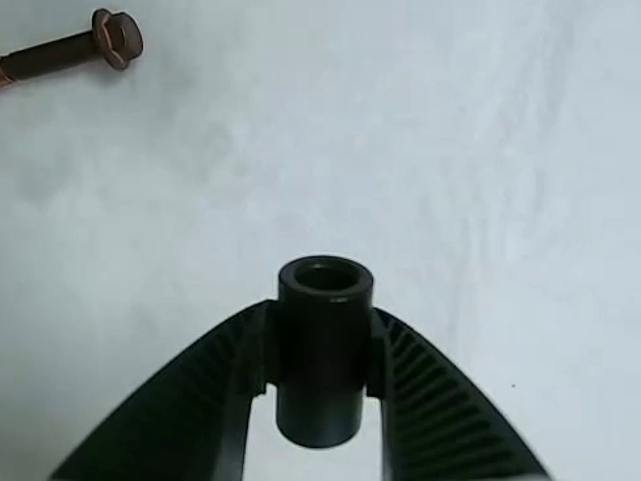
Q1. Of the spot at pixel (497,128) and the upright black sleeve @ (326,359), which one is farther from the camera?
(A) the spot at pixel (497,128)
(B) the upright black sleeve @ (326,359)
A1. A

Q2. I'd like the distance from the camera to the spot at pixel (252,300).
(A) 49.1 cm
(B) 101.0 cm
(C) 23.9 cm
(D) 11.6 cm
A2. C

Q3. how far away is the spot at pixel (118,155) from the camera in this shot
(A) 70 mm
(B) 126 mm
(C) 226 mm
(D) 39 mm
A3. C

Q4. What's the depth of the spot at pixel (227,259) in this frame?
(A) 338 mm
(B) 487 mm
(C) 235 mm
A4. C

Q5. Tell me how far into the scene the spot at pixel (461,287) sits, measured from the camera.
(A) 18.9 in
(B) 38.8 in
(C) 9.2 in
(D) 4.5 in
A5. C

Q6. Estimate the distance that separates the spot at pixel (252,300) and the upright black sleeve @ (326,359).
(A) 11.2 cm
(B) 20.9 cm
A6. A

